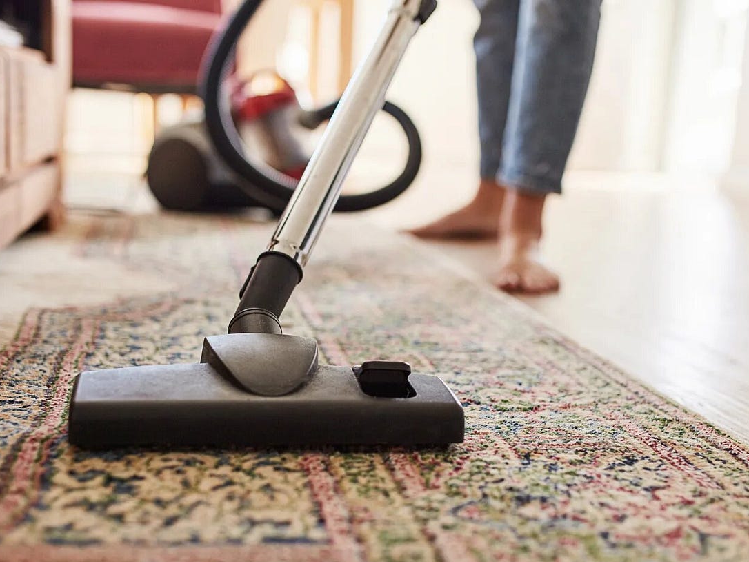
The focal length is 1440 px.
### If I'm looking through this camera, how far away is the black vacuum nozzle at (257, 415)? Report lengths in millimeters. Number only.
975

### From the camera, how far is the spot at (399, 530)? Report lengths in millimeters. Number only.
914

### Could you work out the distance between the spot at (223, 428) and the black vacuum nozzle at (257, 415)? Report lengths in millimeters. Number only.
25

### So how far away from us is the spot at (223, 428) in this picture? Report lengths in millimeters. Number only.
971

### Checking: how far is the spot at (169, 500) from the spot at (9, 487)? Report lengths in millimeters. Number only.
105

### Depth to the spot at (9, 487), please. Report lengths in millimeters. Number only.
936

